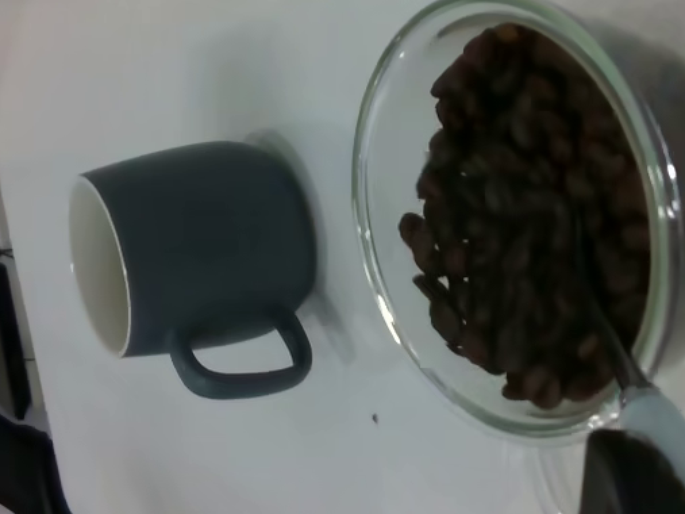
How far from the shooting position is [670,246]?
0.13 metres

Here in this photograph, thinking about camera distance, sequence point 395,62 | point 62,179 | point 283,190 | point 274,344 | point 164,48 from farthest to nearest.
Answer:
point 62,179 > point 164,48 > point 274,344 > point 283,190 > point 395,62

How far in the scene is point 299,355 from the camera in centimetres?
34.7

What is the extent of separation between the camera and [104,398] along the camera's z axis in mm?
714

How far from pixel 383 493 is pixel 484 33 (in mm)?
248

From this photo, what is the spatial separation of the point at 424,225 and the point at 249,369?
0.28m

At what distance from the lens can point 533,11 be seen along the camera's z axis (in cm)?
14.1

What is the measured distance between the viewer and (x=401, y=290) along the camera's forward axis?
0.631ft

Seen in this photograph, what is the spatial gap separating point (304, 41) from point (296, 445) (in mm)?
203

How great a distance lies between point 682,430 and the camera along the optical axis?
0.12m

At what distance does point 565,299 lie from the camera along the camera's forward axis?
15.4 cm

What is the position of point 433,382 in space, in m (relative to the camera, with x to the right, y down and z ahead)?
(0.020, 0.028, 0.185)

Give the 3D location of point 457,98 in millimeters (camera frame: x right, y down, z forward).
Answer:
(24, -33, 172)

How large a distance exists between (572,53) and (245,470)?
393 millimetres

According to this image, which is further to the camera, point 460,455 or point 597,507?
point 460,455

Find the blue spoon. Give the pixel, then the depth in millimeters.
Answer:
(681,456), 116 millimeters

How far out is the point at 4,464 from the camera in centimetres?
237.5

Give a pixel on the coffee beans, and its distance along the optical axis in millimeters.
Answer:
(531, 219), 158 millimeters

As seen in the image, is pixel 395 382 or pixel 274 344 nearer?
pixel 395 382
